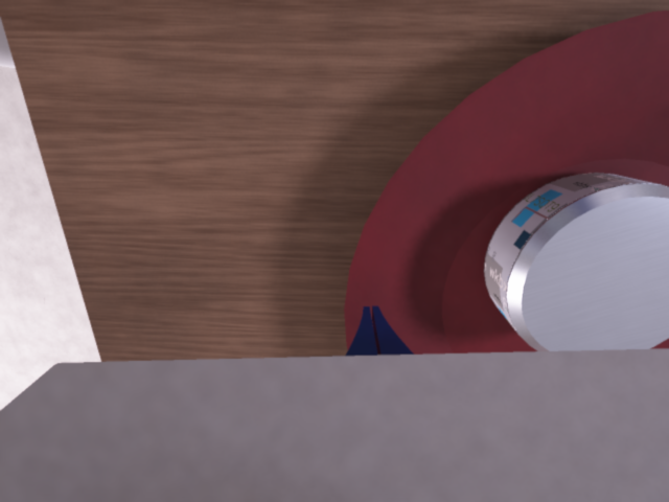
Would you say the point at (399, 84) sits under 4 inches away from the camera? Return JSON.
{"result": false}
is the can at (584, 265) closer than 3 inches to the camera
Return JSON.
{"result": false}
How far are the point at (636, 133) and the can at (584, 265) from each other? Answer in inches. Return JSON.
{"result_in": 2.6}
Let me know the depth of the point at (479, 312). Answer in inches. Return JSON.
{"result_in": 7.4}
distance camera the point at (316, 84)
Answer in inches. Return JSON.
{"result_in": 6.0}
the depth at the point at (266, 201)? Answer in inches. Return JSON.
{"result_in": 6.8}
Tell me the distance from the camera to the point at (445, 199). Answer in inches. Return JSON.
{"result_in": 6.2}
